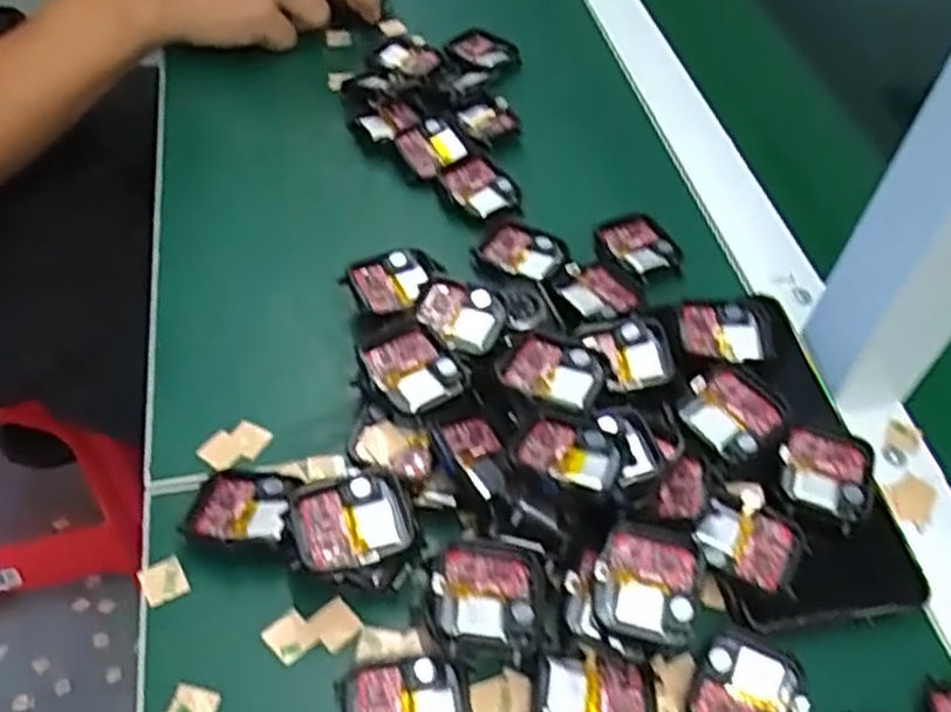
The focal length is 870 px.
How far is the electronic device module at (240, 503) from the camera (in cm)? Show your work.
Opposite edges: (182, 524), (287, 533)
Physical span ~ 4.2 cm
Apparent span = sqrt((287 - 182)**2 + (533 - 524)**2) = 105 px
Depth = focal length * physical span / apparent span = 870 * 4.2 / 105 = 34.8 cm
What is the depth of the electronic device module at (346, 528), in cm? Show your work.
Opposite edges: (292, 537), (412, 507)
Physical span ~ 4.6 cm
Apparent span = sqrt((412 - 292)**2 + (537 - 507)**2) = 124 px
Depth = focal length * physical span / apparent span = 870 * 4.6 / 124 = 32.3 cm
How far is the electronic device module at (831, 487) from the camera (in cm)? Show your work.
Opposite edges: (845, 435), (845, 535)
Physical span ~ 4.1 cm
Apparent span = 535 - 435 = 100 px
Depth = focal length * physical span / apparent span = 870 * 4.1 / 100 = 35.7 cm
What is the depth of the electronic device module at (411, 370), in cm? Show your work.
Opposite edges: (369, 392), (448, 352)
Physical span ~ 3.7 cm
Apparent span = sqrt((448 - 369)**2 + (392 - 352)**2) = 89 px
Depth = focal length * physical span / apparent span = 870 * 3.7 / 89 = 36.2 cm
